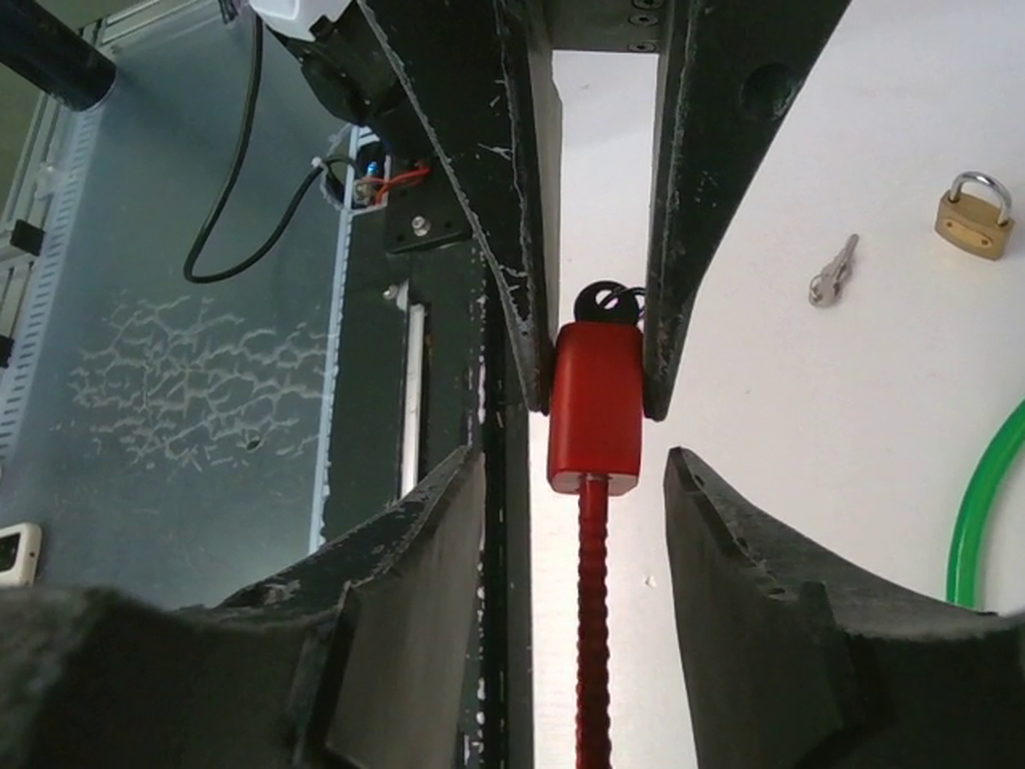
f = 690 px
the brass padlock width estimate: 3.6 centimetres
